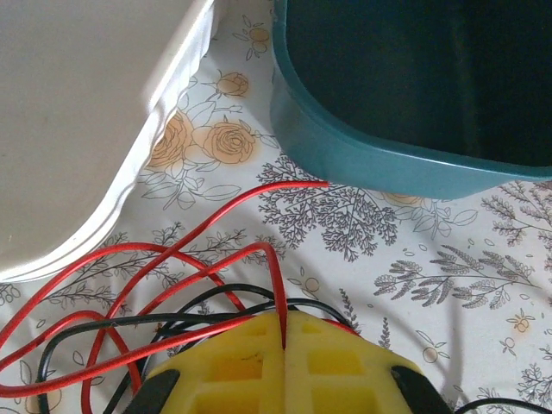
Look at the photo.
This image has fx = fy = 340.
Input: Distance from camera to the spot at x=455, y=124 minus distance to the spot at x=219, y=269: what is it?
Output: Approximately 2.7 inches
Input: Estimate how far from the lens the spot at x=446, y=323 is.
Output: Approximately 7.2 inches
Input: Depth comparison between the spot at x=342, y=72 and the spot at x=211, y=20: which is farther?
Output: The spot at x=342, y=72
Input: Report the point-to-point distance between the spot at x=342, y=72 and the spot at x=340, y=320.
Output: Approximately 6.1 inches
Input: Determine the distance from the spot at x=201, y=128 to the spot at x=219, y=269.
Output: Approximately 3.2 inches
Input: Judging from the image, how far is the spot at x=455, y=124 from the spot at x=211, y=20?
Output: Approximately 6.7 inches
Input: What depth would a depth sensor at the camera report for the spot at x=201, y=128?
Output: Approximately 7.4 inches
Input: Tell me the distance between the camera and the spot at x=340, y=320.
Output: Approximately 6.5 inches
